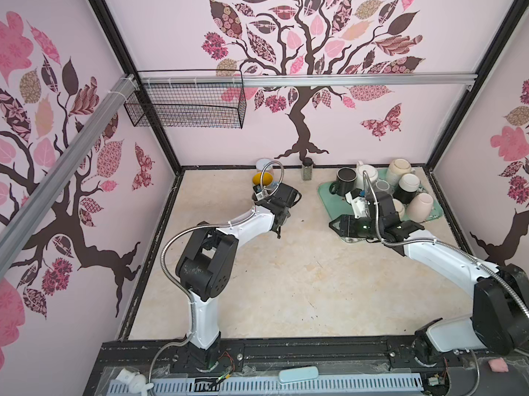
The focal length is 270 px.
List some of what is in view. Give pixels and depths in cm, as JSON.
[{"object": "black mug white base", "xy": [408, 184], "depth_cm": 103.4}, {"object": "cream beige mug", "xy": [399, 166], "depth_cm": 110.6}, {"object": "glass spice jar black lid", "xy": [307, 162], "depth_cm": 112.9}, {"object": "pale pink mug", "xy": [421, 207], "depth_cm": 98.8}]
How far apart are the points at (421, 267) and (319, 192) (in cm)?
46.8
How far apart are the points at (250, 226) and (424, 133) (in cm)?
95.1
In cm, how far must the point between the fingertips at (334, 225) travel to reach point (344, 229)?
8.9
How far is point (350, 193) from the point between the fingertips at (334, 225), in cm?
12.2
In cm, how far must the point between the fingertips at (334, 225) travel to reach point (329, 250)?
14.7
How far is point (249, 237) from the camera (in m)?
0.61
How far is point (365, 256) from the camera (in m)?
0.96
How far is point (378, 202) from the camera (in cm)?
67.8
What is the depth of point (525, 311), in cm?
39.7
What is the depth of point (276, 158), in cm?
123.9
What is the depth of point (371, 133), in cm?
117.0
